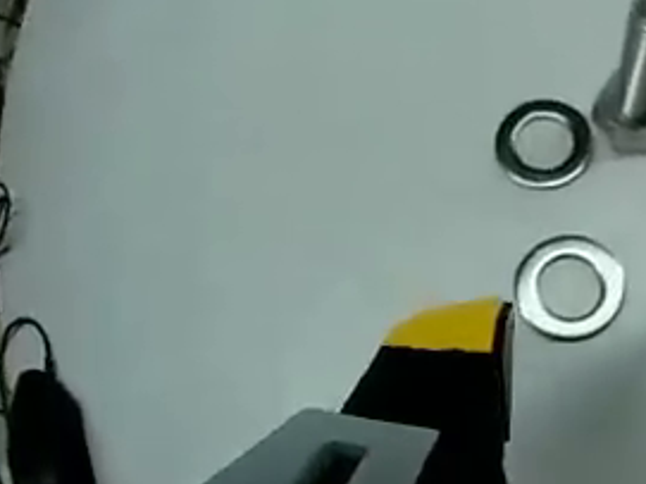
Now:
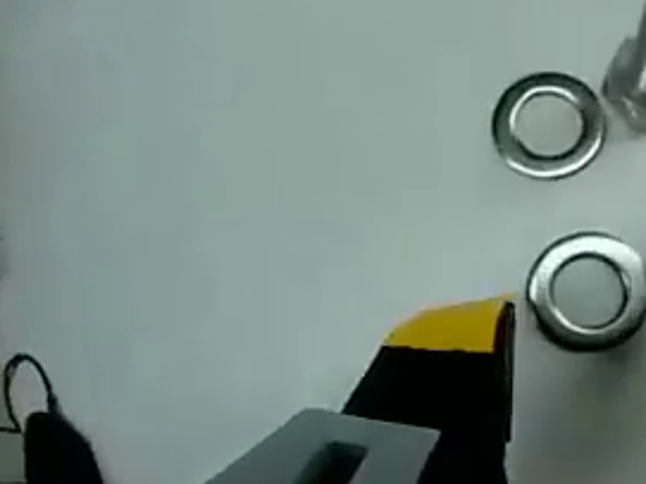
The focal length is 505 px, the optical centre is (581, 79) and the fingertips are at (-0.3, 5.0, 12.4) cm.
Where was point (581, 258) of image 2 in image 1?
[562, 258]
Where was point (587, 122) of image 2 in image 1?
[577, 143]
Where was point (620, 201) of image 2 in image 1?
[605, 212]
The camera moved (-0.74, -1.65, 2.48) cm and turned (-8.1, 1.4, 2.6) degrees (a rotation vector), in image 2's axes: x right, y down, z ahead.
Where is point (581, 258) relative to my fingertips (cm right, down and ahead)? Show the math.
In image 1: (562, 258)
Lens distortion: small
Corrected for the turn = (562, 258) rotated by (8.1, -1.4, -2.6) degrees = (557, 182)
Shift in y = 182 - 258 = -76 px
Pixels from centre = 182 - 79 = 103 px
Depth = (focal length * move down - pixels from centre * move ahead) / shift = (505 * (-1.65) - 103 * 2.48) / (-76) = (-833.25 - 255.44) / (-76) = -1088.69 / (-76) = 14.3 cm
Right of the camera ~ 0.0 cm
Down from the camera ~ 5.3 cm
Offset = (right, down, depth) - fingertips = (0.0, 5.3, 14.3) - (-0.3, 5.0, 12.4) = (0.3, 0.3, 1.9) cm
Between the fingers? no
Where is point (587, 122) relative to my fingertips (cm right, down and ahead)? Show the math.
In image 1: (577, 143)
Lens distortion: small
Corrected for the turn = (577, 143) rotated by (8.1, -1.4, -2.6) degrees = (566, 72)
Shift in y = 72 - 122 = -50 px
Pixels from centre = 72 - 79 = -7 px
Depth = (focal length * move down - pixels from centre * move ahead) / shift = (505 * (-1.65) - (-7) * 2.48) / (-50) = (-833.25 - (-17.36)) / (-50) = -815.89 / (-50) = 16.3 cm
Right of the camera = (x - centre x) * depth / focal length = (587 - 581) * 16.3 / 505 = 0.2 cm
Down from the camera = (y - centre y) * depth / focal length = (122 - 79) * 16.3 / 505 = 1.4 cm
Offset = (right, down, depth) - fingertips = (0.2, 1.4, 16.3) - (-0.3, 5.0, 12.4) = (0.5, -3.6, 3.9) cm
Between the fingers? no
